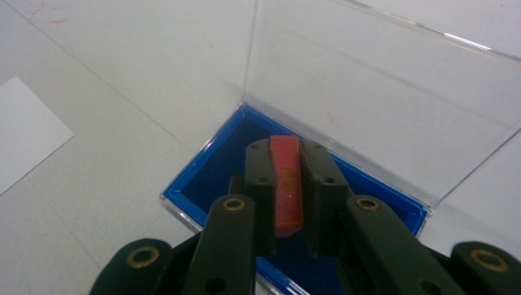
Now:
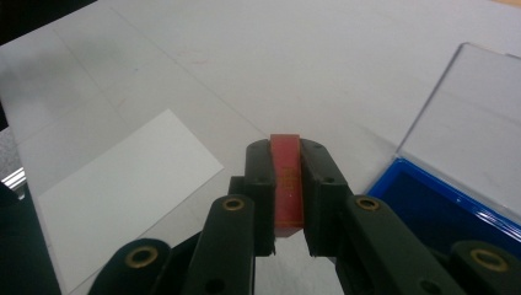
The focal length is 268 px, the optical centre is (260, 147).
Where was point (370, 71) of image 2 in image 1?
[238, 22]
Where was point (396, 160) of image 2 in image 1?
[240, 107]
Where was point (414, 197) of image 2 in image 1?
hidden
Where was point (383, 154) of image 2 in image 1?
[240, 104]
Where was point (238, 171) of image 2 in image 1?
[91, 137]
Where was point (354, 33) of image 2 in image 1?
out of view
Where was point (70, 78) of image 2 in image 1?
out of view
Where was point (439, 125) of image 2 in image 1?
[295, 72]
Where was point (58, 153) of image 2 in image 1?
out of view
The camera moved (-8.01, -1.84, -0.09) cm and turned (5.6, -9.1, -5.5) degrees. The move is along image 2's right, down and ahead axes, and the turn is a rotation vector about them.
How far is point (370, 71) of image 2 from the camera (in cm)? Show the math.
Same point in image 1: (238, 22)
Lens distortion: small
Without the rotation = (238, 22) rotated by (-5.6, 9.1, 5.5) degrees = (291, 53)
Parallax in x = 291 - 370 = -79 px
Pixels from centre = 291 - 260 = 31 px
Depth = (focal length * move right - pixels from centre * move ahead) / parallax = (268 * (-8.01) - 31 * (-0.09)) / (-79) = (-2146.68 - (-2.79)) / (-79) = -2143.89 / (-79) = 27.1 cm
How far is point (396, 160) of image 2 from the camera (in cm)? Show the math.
Same point in image 1: (240, 107)
Lens distortion: small
Without the rotation = (240, 107) rotated by (-5.6, 9.1, 5.5) degrees = (285, 134)
Parallax in x = 285 - 396 = -111 px
Pixels from centre = 285 - 260 = 25 px
Depth = (focal length * move right - pixels from centre * move ahead) / parallax = (268 * (-8.01) - 25 * (-0.09)) / (-111) = (-2146.68 - (-2.25)) / (-111) = -2144.43 / (-111) = 19.3 cm
